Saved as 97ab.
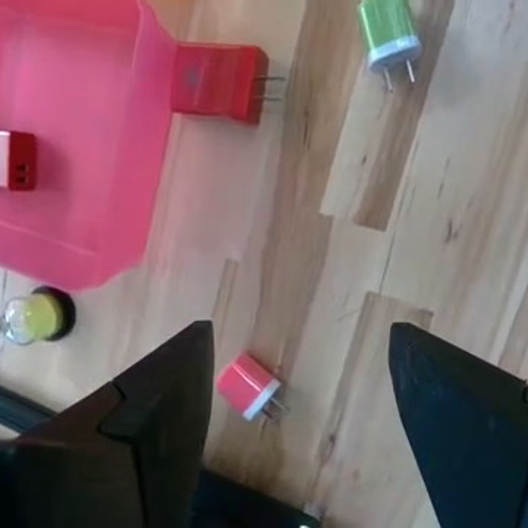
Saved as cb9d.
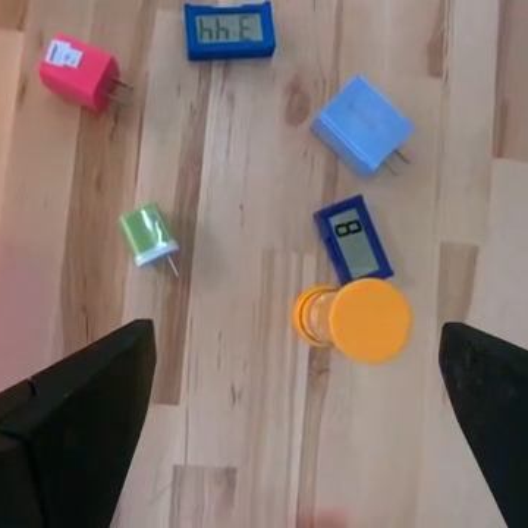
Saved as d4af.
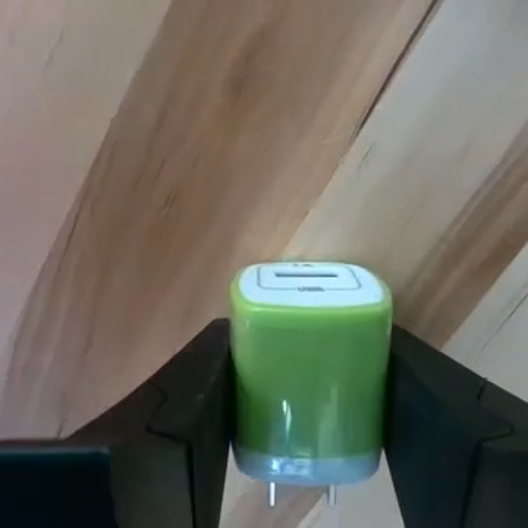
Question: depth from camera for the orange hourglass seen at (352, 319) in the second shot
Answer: 0.244m

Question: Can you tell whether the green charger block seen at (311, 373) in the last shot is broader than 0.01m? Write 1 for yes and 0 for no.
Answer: 1

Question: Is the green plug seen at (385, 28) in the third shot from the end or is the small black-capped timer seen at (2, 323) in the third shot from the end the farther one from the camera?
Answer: The small black-capped timer

